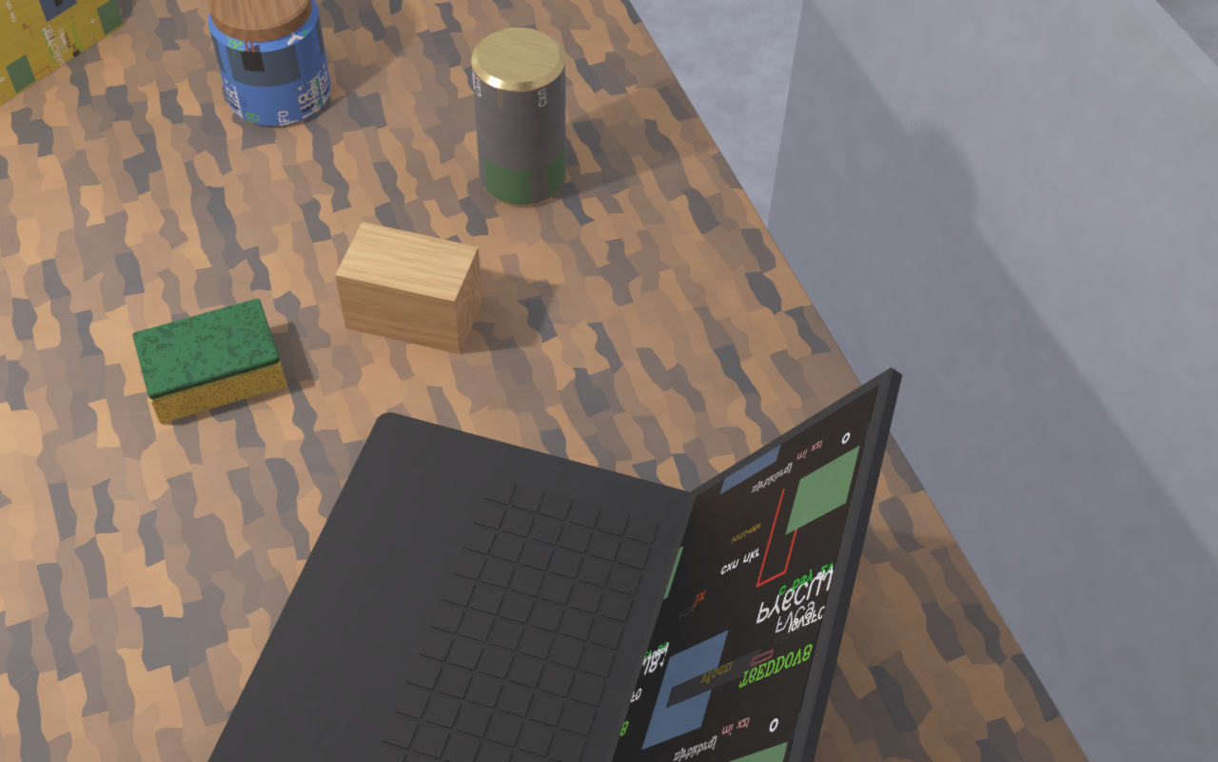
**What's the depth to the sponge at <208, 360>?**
0.962m

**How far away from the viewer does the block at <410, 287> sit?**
0.973m

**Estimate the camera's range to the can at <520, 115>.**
1.020m

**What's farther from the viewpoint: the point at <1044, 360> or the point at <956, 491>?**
the point at <956, 491>

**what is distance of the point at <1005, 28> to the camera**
1.258m

